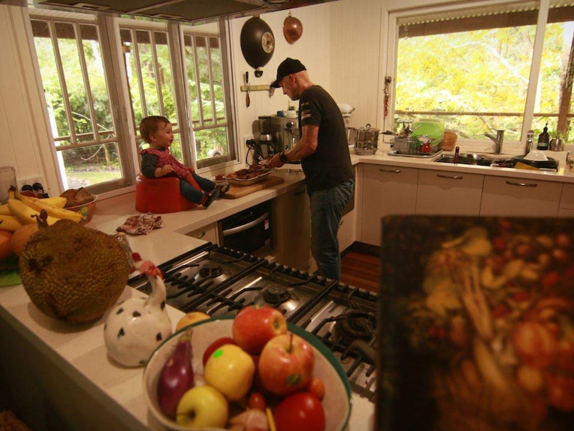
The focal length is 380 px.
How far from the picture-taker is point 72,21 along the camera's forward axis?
6.18 ft

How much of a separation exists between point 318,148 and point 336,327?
4.80ft

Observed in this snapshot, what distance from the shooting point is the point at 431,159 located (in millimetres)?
2966

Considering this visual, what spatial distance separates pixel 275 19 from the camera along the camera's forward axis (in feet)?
9.63

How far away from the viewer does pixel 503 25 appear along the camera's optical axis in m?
2.94

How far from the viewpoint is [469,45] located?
3095mm

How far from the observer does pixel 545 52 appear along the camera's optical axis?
110 inches

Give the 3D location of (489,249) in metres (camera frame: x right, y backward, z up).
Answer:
(0.24, -0.44, -0.04)

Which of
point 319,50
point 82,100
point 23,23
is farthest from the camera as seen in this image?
point 319,50

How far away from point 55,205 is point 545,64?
3.34 m

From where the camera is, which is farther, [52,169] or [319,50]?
[319,50]

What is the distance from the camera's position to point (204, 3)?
1.42 m

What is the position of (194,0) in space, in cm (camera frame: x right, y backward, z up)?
(-33, -135, 76)

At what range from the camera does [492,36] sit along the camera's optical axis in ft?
9.83

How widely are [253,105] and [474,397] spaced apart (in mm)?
2742

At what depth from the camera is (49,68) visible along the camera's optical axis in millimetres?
1845

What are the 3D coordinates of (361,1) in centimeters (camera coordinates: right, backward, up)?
(67, -334, 189)

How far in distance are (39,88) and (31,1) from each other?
693 millimetres

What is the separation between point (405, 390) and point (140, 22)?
2.35 m

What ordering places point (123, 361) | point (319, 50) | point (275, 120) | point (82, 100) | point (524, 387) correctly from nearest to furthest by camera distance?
point (524, 387)
point (123, 361)
point (82, 100)
point (275, 120)
point (319, 50)

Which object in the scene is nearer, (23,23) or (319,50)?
(23,23)

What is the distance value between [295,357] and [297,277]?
25.0 inches

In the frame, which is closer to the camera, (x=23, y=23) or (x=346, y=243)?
(x=23, y=23)
